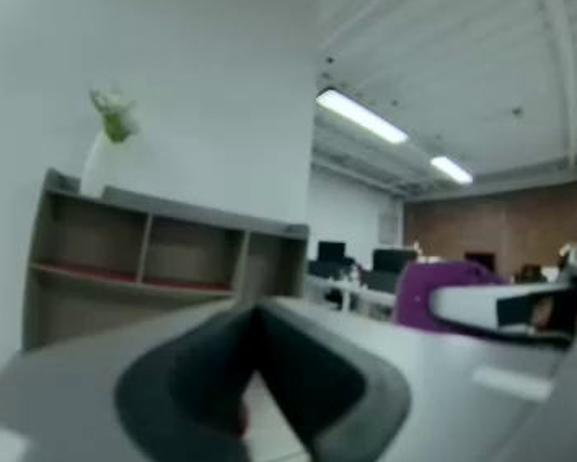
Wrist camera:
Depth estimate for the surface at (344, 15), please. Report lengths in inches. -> Estimated at 55.2 inches.
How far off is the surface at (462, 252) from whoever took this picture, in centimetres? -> I'd estimate 528.7 centimetres.
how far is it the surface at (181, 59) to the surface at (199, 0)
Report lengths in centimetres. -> approx 37.6 centimetres
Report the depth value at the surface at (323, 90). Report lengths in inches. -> Approximately 73.4 inches.
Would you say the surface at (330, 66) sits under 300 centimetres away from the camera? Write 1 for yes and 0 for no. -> 1
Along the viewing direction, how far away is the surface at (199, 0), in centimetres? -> That's 76.2 centimetres.
